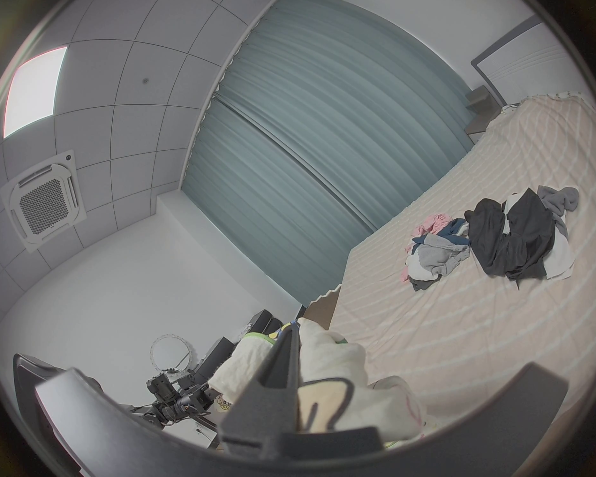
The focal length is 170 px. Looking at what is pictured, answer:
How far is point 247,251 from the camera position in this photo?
241.9 cm

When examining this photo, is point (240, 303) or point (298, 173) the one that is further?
point (240, 303)

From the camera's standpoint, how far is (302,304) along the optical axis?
2503 millimetres

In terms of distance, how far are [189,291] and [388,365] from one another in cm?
234.8

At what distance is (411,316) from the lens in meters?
0.511

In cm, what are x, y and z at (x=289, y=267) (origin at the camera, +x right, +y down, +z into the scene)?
(-11.4, 40.4, 226.7)

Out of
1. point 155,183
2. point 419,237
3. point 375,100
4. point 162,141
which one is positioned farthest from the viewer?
point 155,183

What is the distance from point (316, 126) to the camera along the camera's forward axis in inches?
54.90

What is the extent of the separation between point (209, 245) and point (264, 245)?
806mm

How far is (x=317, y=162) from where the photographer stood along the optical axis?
1547mm

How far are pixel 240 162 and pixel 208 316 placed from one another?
201.4 centimetres

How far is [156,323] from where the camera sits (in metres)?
1.455

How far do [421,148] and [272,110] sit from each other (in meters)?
1.498

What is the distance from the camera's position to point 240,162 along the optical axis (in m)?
1.839

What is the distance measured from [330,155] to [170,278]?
2.486 meters

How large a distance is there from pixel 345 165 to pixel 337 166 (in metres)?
0.081

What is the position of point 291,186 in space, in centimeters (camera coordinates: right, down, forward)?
(-6.9, -56.2, 176.2)

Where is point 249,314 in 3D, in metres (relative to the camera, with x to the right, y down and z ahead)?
(-0.713, 1.115, 2.230)

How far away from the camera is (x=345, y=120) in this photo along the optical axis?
1288 millimetres

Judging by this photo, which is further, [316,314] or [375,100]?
[316,314]

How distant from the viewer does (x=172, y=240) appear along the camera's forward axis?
2185 mm

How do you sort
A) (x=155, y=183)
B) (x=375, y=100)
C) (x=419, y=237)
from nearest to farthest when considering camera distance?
(x=419, y=237)
(x=375, y=100)
(x=155, y=183)

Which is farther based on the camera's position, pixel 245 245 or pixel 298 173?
pixel 245 245
